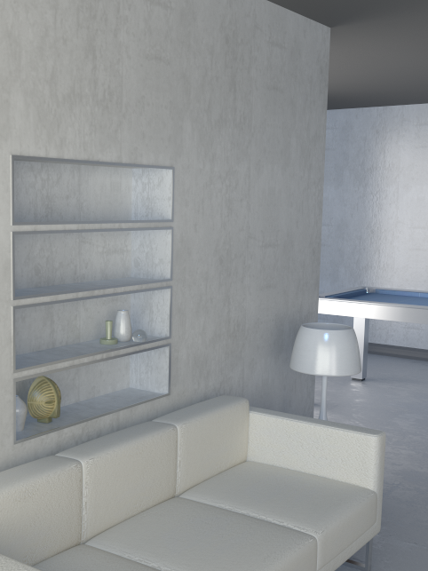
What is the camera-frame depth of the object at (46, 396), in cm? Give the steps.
Edges: (44, 376), (44, 423)
Actual size across the view ≈ 17.8 cm
Size in pixels = 423 - 376 = 47 px
Focal length ≈ 790 px
Depth = focal length · actual size / size in pixels = 790 · 17.8 / 47 = 299.2 cm
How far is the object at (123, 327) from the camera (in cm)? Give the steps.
Edges: (122, 309), (122, 342)
Actual size across the view ≈ 13.9 cm
Size in pixels = 342 - 309 = 33 px
Depth = focal length · actual size / size in pixels = 790 · 13.9 / 33 = 332.8 cm
